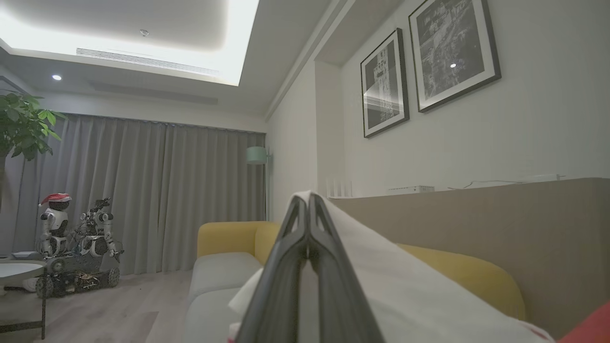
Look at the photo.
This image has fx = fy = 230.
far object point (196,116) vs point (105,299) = point (196,116)
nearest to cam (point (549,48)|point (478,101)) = point (549,48)
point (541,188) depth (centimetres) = 61
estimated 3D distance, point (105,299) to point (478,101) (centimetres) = 315
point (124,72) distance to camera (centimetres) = 265
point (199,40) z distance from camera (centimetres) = 243
